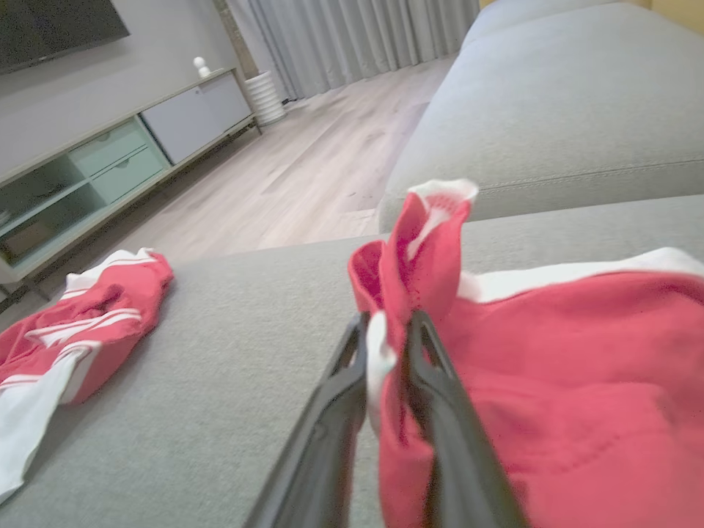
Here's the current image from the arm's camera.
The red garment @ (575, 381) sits 11.6 cm from the camera.
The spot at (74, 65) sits 218.8 cm from the camera.
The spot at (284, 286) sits 34.3 cm from the camera.
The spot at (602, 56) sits 60.7 cm from the camera.
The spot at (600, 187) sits 39.8 cm from the camera.
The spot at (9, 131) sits 190.5 cm from the camera.
